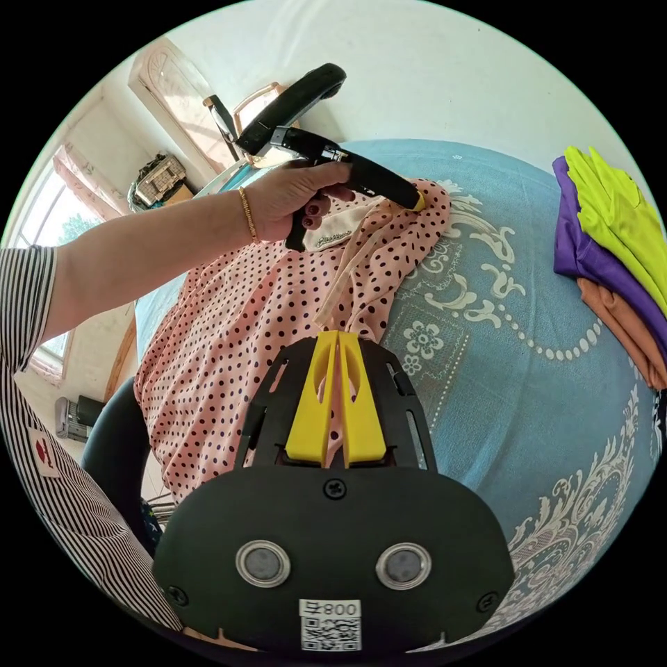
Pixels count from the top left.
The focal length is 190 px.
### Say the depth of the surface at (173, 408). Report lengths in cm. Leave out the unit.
24

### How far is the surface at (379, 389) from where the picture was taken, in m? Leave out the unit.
0.08

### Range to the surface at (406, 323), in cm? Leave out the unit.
18

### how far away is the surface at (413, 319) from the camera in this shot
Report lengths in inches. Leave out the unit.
7

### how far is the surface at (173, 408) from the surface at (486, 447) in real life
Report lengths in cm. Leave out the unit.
41

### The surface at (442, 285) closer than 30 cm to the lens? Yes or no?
yes

